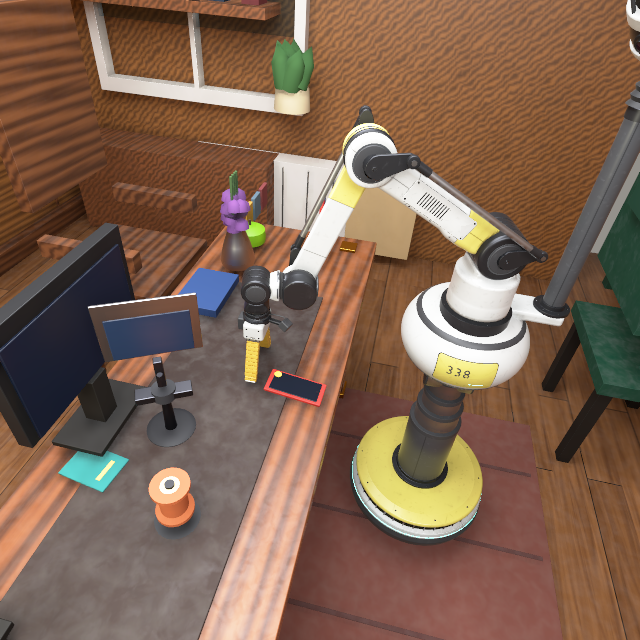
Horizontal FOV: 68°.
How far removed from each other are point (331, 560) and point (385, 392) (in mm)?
851

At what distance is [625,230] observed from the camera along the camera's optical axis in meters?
1.76

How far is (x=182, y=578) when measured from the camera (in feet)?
2.83

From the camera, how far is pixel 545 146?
2.67m

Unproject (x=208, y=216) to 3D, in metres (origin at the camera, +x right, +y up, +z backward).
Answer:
(-0.723, 0.671, -3.080)

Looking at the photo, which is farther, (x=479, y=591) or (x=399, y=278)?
(x=399, y=278)

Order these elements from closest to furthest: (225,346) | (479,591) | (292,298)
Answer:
(292,298) < (225,346) < (479,591)

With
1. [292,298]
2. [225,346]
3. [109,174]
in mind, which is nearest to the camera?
[292,298]

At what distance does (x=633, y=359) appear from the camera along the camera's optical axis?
6.003 ft

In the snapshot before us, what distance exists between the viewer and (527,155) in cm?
271.7

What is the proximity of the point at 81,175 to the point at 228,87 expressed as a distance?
1.30 m

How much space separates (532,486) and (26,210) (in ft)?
7.27

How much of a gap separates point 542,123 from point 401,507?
2.20m

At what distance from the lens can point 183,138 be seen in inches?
122.35

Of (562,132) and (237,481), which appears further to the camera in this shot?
(562,132)

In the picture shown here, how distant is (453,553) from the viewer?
171.2 cm

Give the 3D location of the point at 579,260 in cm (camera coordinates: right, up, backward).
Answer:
(59.8, 13.7, -109.3)

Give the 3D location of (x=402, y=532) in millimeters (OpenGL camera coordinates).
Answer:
(271, -698, -1560)

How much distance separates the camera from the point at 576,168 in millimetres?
2704

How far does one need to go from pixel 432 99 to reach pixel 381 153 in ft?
6.70

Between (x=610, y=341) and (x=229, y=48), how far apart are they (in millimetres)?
2481

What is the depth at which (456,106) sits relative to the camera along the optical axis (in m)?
2.64
